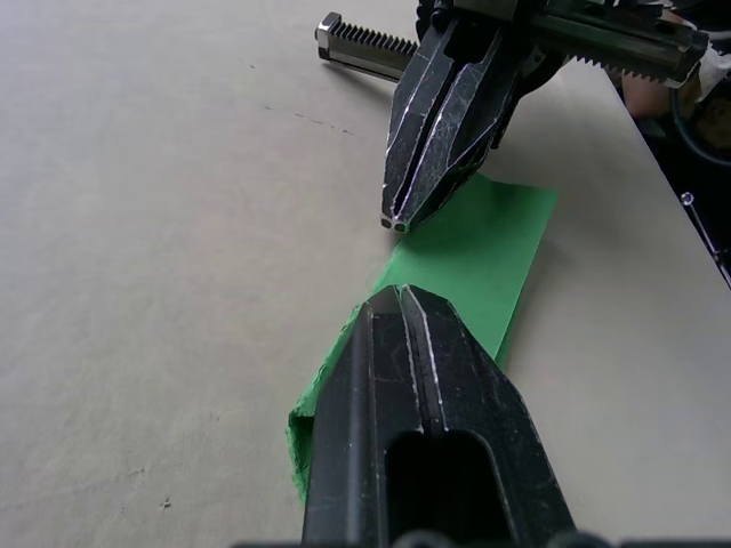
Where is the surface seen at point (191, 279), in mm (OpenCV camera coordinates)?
(-39, 1, 101)

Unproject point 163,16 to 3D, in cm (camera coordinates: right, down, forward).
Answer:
(-7.2, -9.1, 15.9)

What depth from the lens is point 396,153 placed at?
12.6 centimetres

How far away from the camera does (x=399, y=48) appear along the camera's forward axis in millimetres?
165

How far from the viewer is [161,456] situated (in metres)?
0.08

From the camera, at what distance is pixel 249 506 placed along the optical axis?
79mm

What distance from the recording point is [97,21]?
0.15 meters

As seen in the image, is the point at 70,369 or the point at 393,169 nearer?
the point at 70,369

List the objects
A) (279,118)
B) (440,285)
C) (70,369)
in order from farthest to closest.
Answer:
1. (279,118)
2. (440,285)
3. (70,369)

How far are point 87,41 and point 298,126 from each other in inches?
2.76

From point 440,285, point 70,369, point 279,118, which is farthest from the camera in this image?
point 279,118

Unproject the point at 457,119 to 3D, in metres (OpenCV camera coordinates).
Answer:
(0.024, -0.041, 0.120)

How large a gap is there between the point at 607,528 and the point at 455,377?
0.208 ft

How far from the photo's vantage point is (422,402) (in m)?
0.06

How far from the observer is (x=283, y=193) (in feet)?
0.41

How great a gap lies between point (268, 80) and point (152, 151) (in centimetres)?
5.6

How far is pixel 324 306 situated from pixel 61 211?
6.4 centimetres

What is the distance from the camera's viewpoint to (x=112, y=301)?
0.09 metres

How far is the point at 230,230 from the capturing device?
113mm

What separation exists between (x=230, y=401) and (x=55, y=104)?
0.10 metres

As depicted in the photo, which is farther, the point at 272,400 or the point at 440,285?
the point at 440,285

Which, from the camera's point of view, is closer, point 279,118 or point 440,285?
point 440,285

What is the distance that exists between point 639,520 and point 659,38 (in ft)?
0.41
